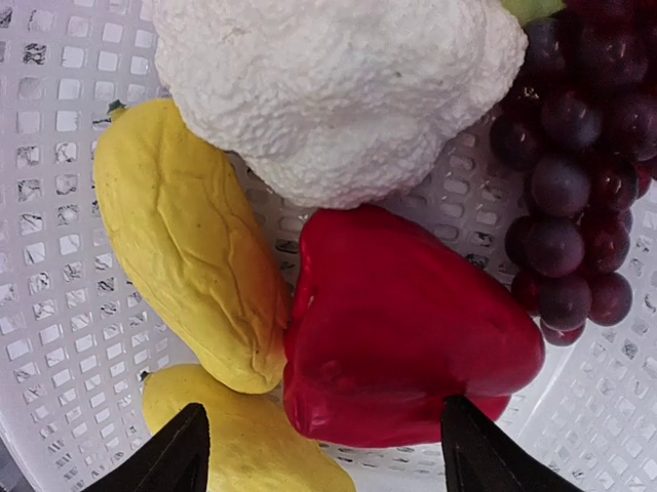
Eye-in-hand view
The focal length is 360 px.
[request] Is the pixel column number of the basket at column 80, row 335 higher than that of the image's centre column?
[reply] no
[request] To find the basket at column 80, row 335 in a copy of this photo flipped top-to-bottom, should you look on the right or left?
[reply] left
